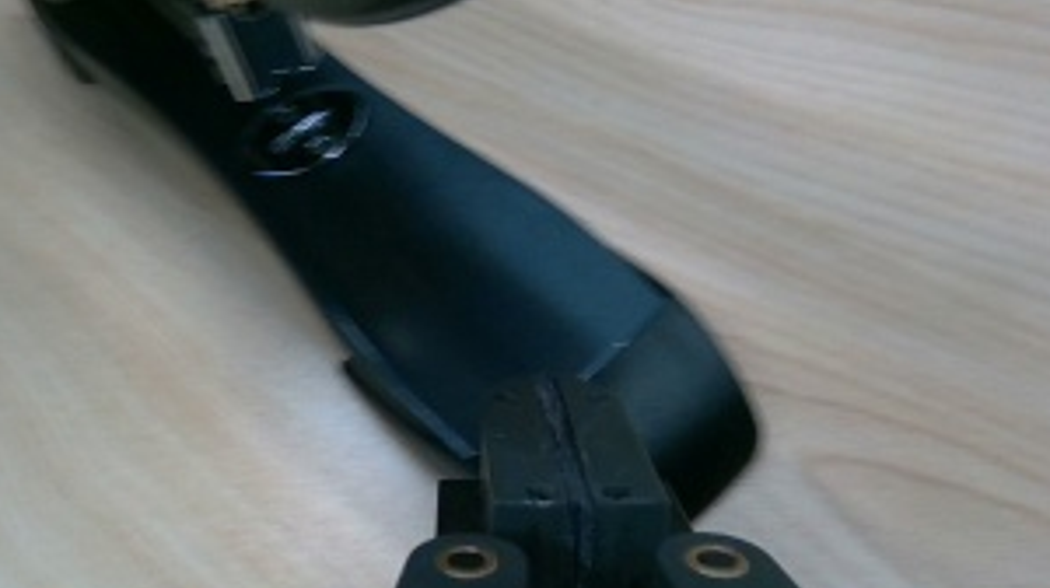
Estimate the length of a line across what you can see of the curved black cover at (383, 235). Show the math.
Real size ≈ 4.4 cm
Endpoints: (326, 313), (452, 145)
Size in the image = √((452 − 326)² + (313 − 145)²) = 210 px
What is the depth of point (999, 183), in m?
0.15
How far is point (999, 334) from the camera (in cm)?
13.0
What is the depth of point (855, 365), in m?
0.13
